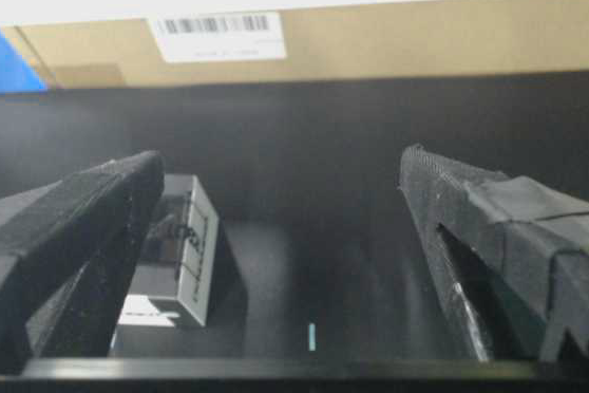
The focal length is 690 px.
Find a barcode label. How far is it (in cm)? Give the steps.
Pixel: (217, 35)
Endpoints: (155, 39), (281, 35)
Size in the image = sqrt((281 - 155)^2 + (39 - 35)^2) = 126 px
Actual size: about 6.8 cm
Distance from the camera = focal length * actual size / size in the image = 690 * 6.8 / 126 = 37.2 cm
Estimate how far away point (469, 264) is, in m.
0.132
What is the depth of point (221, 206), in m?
0.366
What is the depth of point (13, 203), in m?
0.109
